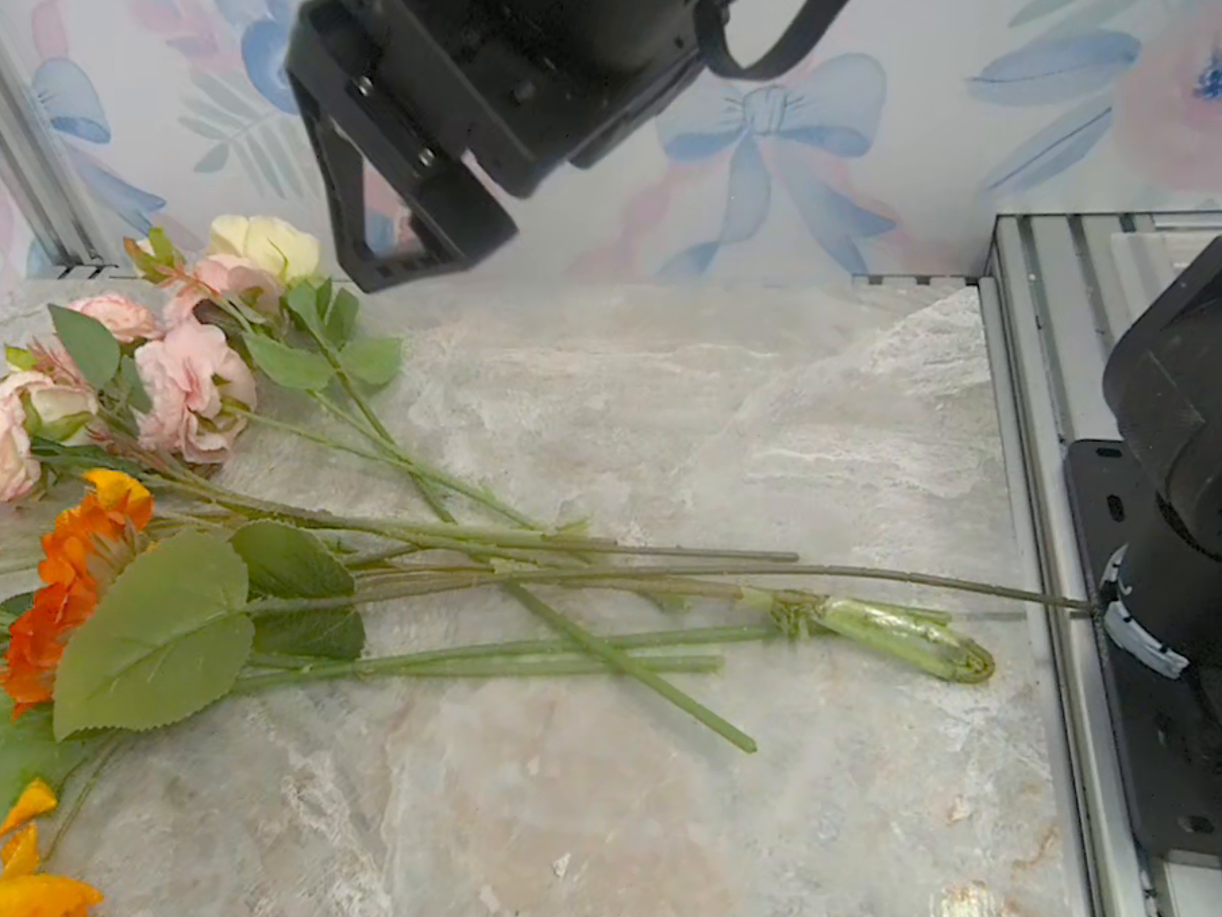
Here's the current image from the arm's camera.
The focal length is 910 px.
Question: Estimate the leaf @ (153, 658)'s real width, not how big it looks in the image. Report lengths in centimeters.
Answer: 7.2

